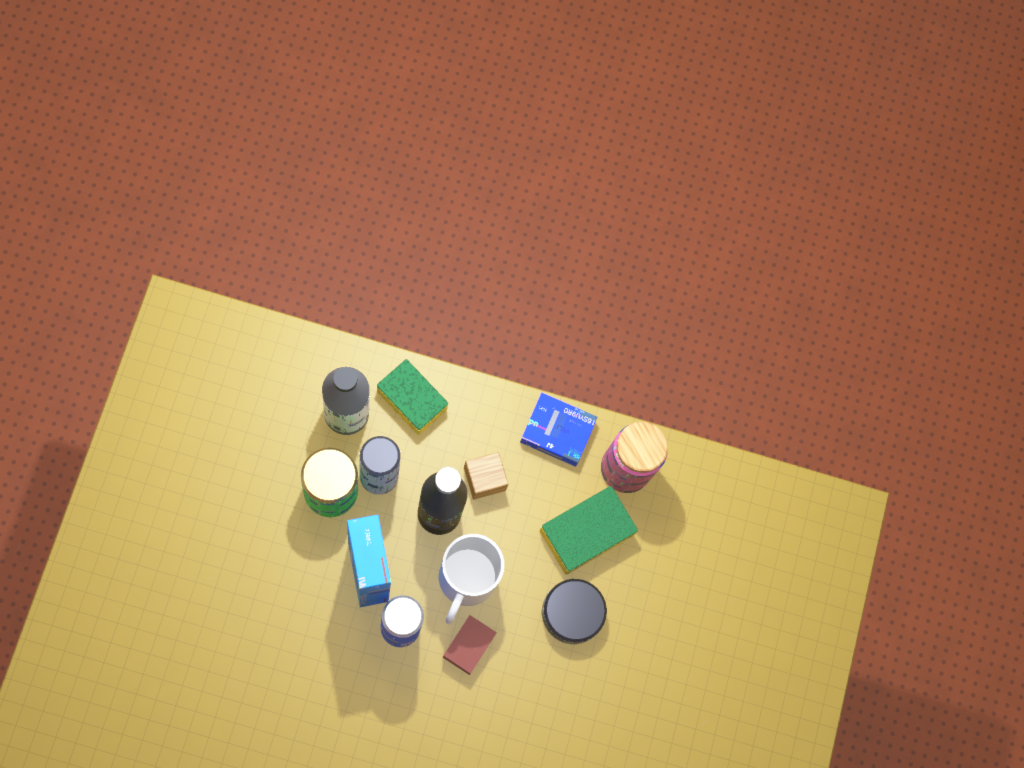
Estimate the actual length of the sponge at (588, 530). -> 0.4 ft
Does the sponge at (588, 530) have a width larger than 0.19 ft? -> yes
